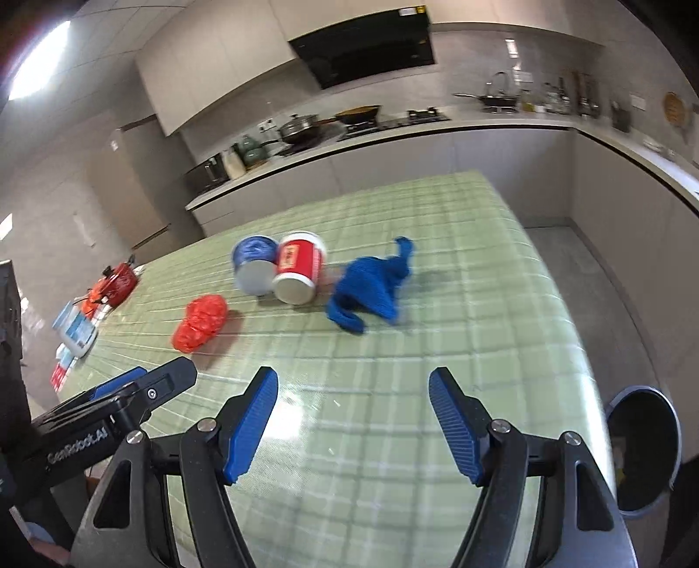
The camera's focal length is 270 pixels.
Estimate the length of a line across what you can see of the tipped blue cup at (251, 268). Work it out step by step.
Actual size ≈ 8.5 cm
Edge pixels: (248, 295), (257, 235)
Size in the image = √((257 - 248)² + (295 - 235)²) = 61 px
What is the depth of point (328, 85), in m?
1.458
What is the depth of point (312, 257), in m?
0.327
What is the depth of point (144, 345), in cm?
40.1
